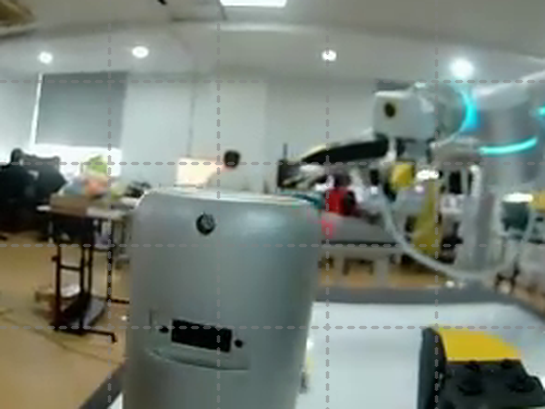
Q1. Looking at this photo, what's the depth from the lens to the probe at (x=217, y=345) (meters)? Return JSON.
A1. {"result_m": 0.08}

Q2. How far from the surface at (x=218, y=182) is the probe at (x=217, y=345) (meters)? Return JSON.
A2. {"result_m": 4.12}

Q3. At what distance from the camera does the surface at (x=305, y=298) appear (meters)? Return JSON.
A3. {"result_m": 0.10}

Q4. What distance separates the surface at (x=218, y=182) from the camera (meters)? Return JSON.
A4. {"result_m": 4.15}

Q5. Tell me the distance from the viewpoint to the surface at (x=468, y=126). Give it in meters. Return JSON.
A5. {"result_m": 0.58}

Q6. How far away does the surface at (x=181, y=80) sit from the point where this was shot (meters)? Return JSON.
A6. {"result_m": 4.84}

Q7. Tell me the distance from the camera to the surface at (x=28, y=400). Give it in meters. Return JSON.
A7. {"result_m": 1.26}

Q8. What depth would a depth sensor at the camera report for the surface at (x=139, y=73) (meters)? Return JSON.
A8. {"result_m": 4.79}

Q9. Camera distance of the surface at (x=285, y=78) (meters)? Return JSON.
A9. {"result_m": 4.98}

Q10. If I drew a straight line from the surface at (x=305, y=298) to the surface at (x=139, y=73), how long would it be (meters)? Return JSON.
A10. {"result_m": 5.31}

